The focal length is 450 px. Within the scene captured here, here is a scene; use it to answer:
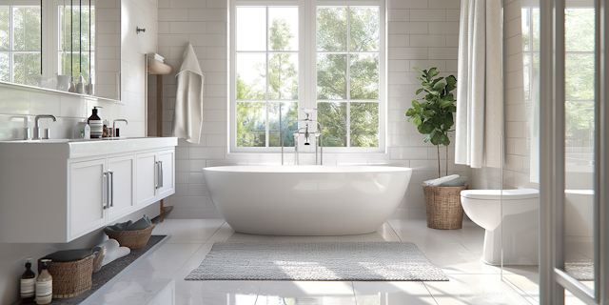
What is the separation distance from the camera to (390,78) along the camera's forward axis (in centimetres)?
490

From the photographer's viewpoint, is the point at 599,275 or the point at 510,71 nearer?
the point at 599,275

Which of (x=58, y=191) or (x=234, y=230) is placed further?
(x=234, y=230)

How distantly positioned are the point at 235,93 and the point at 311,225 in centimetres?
196

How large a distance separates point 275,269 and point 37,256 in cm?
141

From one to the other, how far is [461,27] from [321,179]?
80.5 inches

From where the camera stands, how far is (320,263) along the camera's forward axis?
3.17 meters

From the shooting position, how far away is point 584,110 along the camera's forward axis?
192 centimetres

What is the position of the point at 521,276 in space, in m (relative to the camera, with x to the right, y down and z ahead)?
(1.21, 0.69, 2.52)

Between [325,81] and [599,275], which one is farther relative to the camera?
[325,81]

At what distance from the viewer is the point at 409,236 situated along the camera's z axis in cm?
406

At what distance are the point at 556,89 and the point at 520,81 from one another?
377 millimetres

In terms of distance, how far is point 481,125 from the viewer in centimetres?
387

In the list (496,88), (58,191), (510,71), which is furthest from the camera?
(496,88)

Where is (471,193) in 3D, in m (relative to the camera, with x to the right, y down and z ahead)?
(1.18, 0.29, 3.21)

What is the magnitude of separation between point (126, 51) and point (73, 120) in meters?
1.13

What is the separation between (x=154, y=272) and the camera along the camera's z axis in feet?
9.90

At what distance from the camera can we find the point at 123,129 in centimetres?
401

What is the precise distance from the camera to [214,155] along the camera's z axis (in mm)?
4930

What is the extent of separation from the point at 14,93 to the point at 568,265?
2899 millimetres

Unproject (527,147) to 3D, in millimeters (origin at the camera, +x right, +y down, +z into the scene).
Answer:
(1200, -28, 2436)

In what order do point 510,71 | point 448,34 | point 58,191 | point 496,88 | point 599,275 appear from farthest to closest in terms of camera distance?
point 448,34, point 496,88, point 510,71, point 58,191, point 599,275

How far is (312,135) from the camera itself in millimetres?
5016
